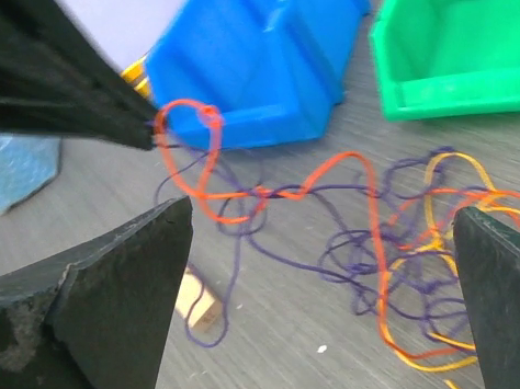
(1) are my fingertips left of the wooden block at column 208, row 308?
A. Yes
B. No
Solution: B
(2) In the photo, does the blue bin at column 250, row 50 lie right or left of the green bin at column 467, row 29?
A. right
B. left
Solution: B
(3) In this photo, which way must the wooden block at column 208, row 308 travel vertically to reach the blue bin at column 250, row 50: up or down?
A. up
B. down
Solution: A
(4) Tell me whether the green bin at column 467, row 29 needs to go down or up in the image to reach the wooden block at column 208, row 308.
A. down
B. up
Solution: A
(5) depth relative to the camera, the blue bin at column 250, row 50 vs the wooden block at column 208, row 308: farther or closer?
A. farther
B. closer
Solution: A
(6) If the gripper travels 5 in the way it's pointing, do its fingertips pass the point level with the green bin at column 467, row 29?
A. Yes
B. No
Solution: B
